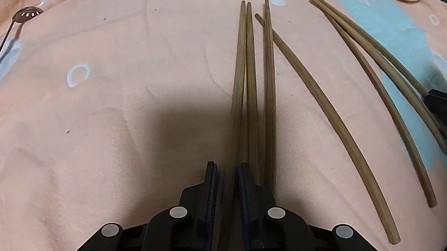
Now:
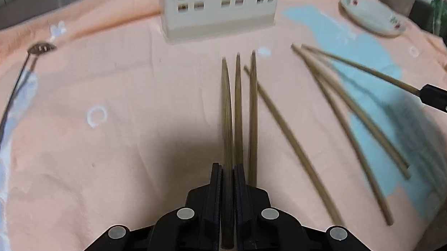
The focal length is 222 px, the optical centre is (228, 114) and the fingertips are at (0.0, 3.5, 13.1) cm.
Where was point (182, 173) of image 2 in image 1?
[178, 141]
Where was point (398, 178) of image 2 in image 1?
[437, 150]
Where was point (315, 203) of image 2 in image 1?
[353, 178]
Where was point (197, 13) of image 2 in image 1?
out of view
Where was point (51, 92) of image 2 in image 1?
[32, 54]
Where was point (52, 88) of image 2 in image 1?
[33, 51]
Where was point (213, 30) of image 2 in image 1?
out of view
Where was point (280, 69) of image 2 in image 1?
[298, 20]
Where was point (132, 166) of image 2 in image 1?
[114, 130]
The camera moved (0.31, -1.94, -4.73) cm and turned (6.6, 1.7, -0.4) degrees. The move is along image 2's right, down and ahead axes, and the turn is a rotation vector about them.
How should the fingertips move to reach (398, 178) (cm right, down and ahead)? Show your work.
Same point in image 1: (437, 150)
Lens distortion: too large to triangulate
Depth by eye: about 18.5 cm
Right of the camera: about 18.9 cm
Down from the camera: about 7.1 cm
Offset = (right, down, depth) - fingertips = (18.9, 7.1, 18.5) - (0.0, 3.5, 13.1) = (18.9, 3.6, 5.4) cm
Between the fingers? no
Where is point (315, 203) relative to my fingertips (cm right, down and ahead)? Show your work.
Same point in image 1: (353, 178)
Lens distortion: too large to triangulate
Depth by eye: about 17.0 cm
Right of the camera: about 7.6 cm
Down from the camera: about 7.7 cm
Offset = (right, down, depth) - fingertips = (7.6, 7.7, 17.0) - (0.0, 3.5, 13.1) = (7.6, 4.2, 3.9) cm
Between the fingers? no
